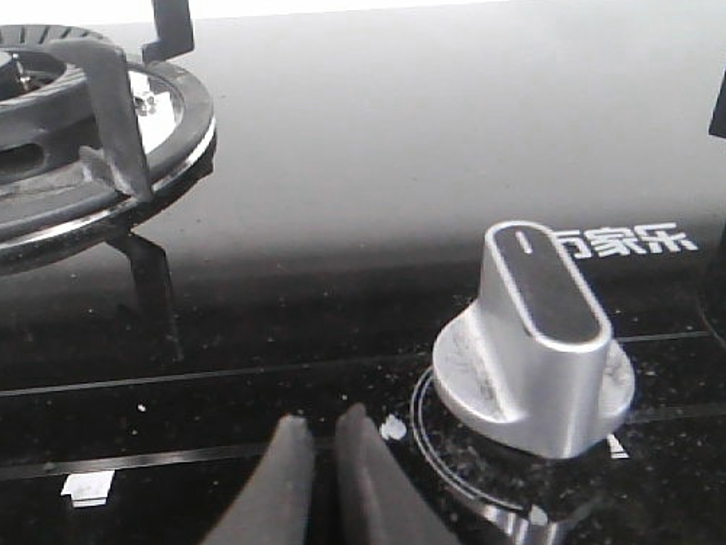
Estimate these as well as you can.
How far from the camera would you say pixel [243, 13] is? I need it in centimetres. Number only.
55.3
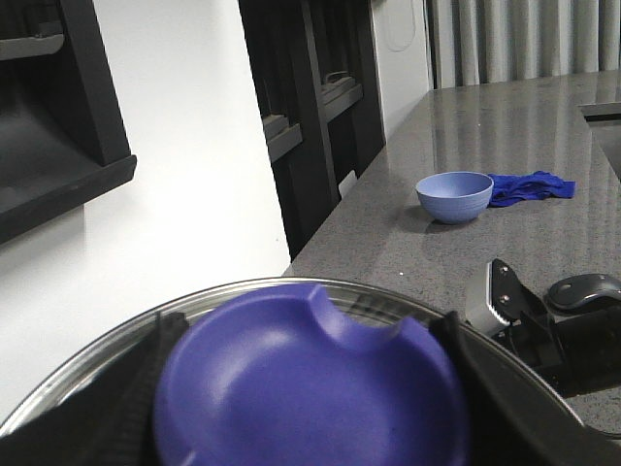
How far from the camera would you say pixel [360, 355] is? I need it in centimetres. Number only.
9.1
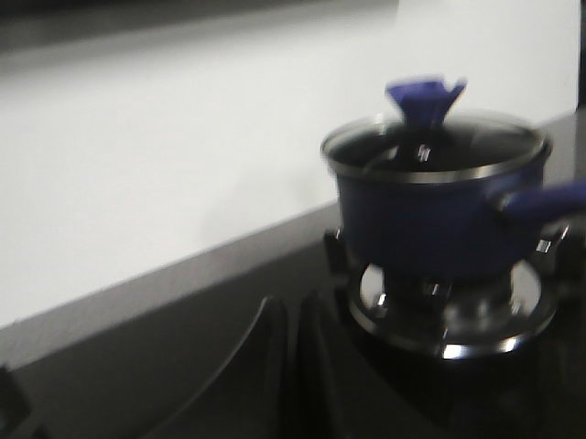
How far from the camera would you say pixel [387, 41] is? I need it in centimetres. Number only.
62.9
